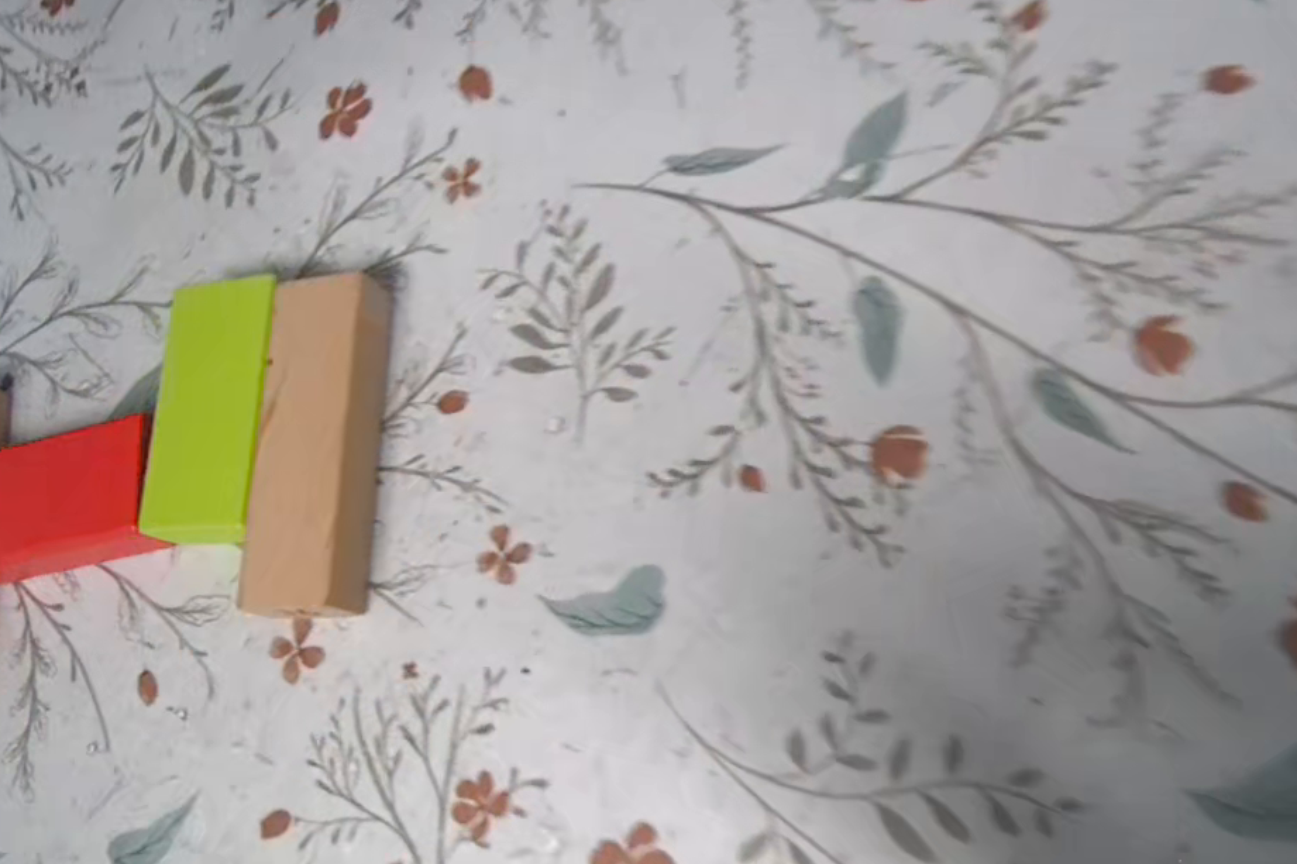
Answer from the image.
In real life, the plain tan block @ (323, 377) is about 0.07 meters long.
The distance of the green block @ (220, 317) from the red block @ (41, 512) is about 0.06 meters.
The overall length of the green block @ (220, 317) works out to 0.06 meters.
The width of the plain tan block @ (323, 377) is 0.03 meters.
